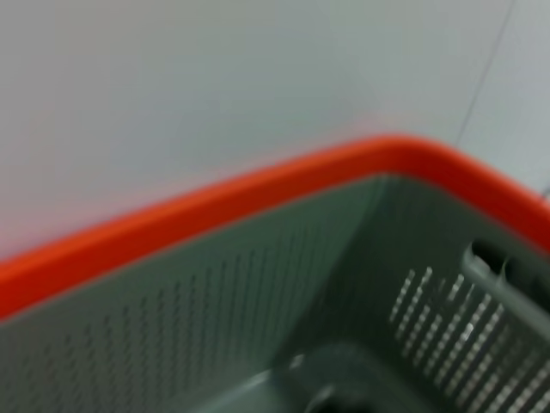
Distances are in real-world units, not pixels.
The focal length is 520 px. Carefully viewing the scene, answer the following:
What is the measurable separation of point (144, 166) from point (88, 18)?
73 mm

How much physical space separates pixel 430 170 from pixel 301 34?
0.436ft

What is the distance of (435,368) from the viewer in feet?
1.280

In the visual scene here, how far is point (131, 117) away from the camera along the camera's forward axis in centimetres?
22.3

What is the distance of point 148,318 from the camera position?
0.286m

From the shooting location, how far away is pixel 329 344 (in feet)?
1.449

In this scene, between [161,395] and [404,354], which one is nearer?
[161,395]

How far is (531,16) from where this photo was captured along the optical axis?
1.241ft

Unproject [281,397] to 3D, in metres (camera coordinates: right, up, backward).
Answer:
(0.009, -0.143, -0.400)

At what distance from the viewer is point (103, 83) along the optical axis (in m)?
0.205

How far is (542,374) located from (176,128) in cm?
26.7

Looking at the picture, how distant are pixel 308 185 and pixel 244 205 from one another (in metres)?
0.045

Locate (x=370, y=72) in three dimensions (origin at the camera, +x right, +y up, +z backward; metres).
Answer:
(0.058, 0.078, -0.299)

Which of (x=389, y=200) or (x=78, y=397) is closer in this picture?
(x=78, y=397)

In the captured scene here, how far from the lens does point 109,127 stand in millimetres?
219

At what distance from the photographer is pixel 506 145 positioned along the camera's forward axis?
48.9 centimetres

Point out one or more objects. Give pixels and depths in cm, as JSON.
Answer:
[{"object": "bin", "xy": [361, 283], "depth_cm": 39.7}]
